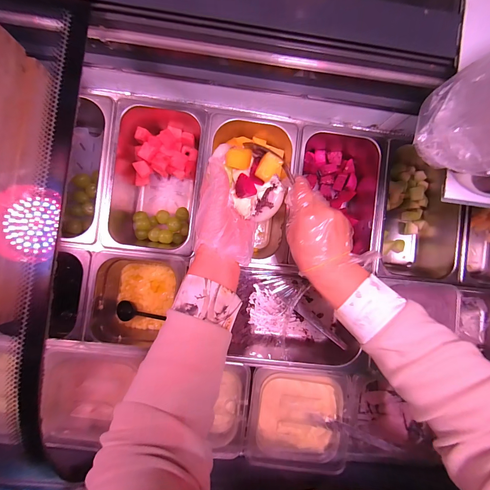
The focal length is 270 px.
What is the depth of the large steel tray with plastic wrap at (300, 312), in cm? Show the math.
Endpoints: (229, 348), (359, 348)
Physical size ~ 25.5 cm
Apparent size = 359 - 229 = 130 px
Depth = focal length * physical size / apparent size = 270 * 25.5 / 130 = 53.0 cm
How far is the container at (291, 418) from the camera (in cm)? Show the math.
Endpoints: (297, 369), (297, 471)
Physical size ~ 18.7 cm
Apparent size = 471 - 369 = 102 px
Depth = focal length * physical size / apparent size = 270 * 18.7 / 102 = 49.5 cm
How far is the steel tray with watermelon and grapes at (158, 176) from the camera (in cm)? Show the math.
Endpoints: (164, 108), (146, 251)
Physical size ~ 27.7 cm
Apparent size = sqrt((164 - 146)**2 + (251 - 108)**2) = 144 px
Depth = focal length * physical size / apparent size = 270 * 27.7 / 144 = 51.9 cm
